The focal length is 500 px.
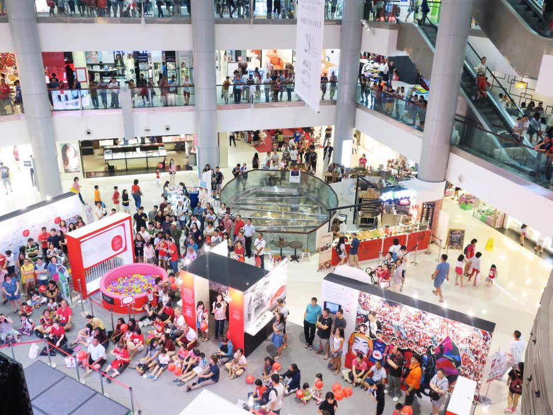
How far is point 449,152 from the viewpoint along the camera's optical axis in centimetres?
1528

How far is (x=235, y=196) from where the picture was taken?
18635 millimetres

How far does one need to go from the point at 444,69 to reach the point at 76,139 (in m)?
13.1

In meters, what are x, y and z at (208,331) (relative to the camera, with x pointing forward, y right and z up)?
(11.80, -1.62, -2.94)

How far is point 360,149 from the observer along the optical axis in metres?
27.1

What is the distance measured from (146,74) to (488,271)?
17.3m

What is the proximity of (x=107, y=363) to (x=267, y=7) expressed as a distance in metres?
14.3

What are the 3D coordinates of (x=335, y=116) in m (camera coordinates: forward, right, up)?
(21.22, 2.55, 3.91)

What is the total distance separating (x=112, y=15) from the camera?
17.6 meters

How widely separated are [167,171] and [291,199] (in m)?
7.12

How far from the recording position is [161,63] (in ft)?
77.8

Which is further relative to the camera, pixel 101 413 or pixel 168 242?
pixel 168 242

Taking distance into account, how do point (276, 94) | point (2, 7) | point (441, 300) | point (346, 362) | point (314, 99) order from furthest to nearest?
point (276, 94) > point (2, 7) > point (441, 300) > point (346, 362) > point (314, 99)

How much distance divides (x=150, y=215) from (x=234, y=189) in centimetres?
382

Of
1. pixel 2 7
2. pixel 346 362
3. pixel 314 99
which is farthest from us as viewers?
pixel 2 7

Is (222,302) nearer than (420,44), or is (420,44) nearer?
(222,302)

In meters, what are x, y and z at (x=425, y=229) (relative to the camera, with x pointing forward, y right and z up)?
(15.62, 4.70, -0.69)

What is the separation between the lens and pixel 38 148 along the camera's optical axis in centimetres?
1766

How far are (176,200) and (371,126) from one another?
27.1ft

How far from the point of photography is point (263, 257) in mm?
14572

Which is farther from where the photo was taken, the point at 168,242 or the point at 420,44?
the point at 420,44

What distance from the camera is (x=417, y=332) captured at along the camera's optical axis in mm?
9951

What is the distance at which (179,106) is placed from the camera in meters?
19.5
